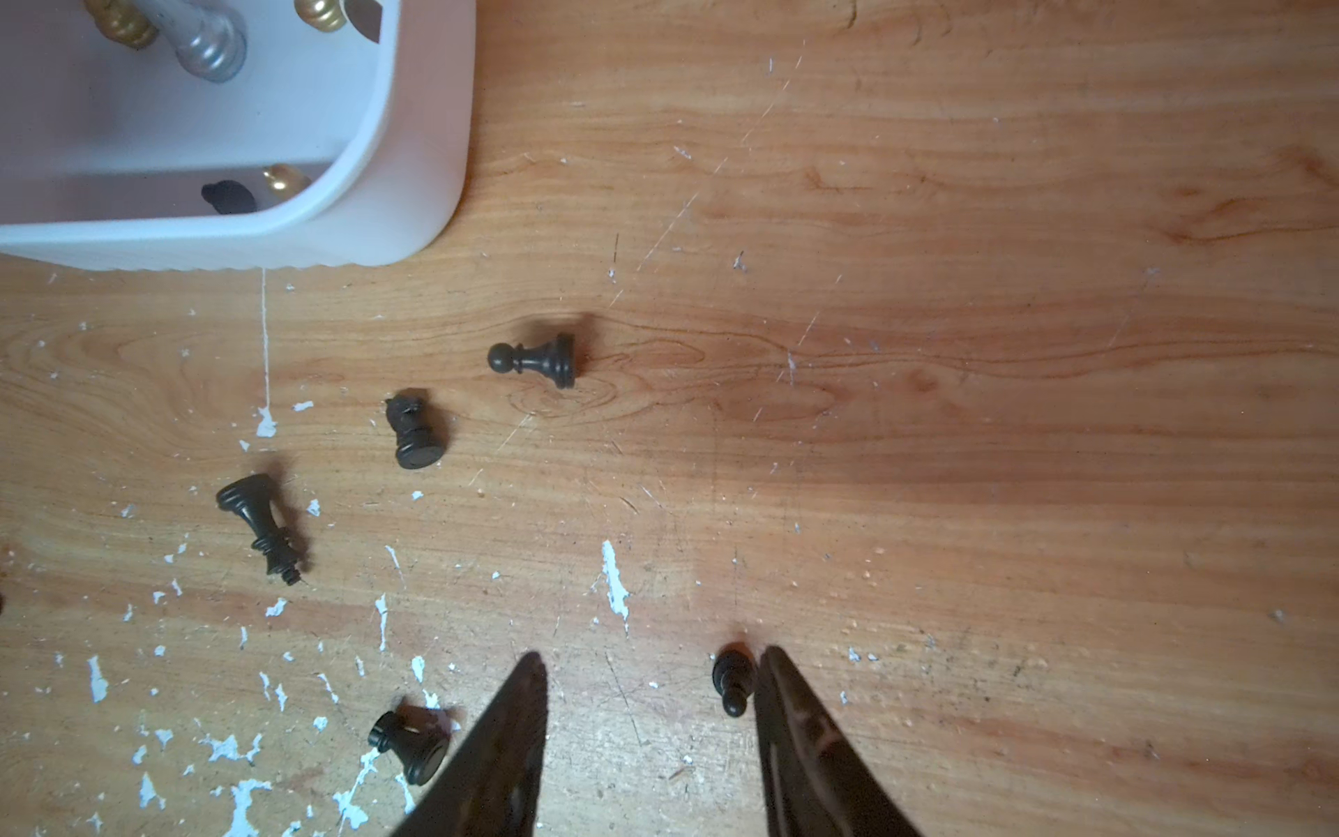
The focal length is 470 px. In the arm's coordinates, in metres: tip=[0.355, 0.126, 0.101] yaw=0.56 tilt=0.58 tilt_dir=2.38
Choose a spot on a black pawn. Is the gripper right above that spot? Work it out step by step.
Black pawn: pixel (546, 358)
Going straight down, the gripper lands at: (693, 573)
Error right in the image: about -0.059 m
Error up in the image: about 0.078 m
Image right, in the arm's axes = (cos(yaw), sin(yaw)) = (cos(0.56), sin(0.56)) = (0.847, 0.531)
Image up, in the arm's axes = (-sin(yaw), cos(yaw)) = (-0.531, 0.847)
Move = error right * image right + error up * image up = -0.059 * (0.847, 0.531) + 0.078 * (-0.531, 0.847) = (-0.091, 0.035) m
New position = tip + move = (0.355, 0.126) + (-0.091, 0.035) = (0.264, 0.161) m
Length of the move = sqrt((-0.091)^2 + 0.035^2) = 0.097 m
Lined up (within 0.02 m)? 0.097 >= 0.02, so no
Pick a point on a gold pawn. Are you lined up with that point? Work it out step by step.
Gold pawn: pixel (137, 39)
Going straight down, the gripper lands at: (693, 573)
Error right in the image: about -0.279 m
Error up in the image: about 0.233 m
Image right, in the arm's axes = (cos(yaw), sin(yaw)) = (cos(0.56), sin(0.56)) = (0.847, 0.531)
Image up, in the arm's axes = (-sin(yaw), cos(yaw)) = (-0.531, 0.847)
Move = error right * image right + error up * image up = -0.279 * (0.847, 0.531) + 0.233 * (-0.531, 0.847) = (-0.360, 0.049) m
New position = tip + move = (0.355, 0.126) + (-0.360, 0.049) = (-0.005, 0.175) m
Length of the move = sqrt((-0.360)^2 + 0.049^2) = 0.363 m
Lined up (within 0.02 m)? 0.363 >= 0.02, so no
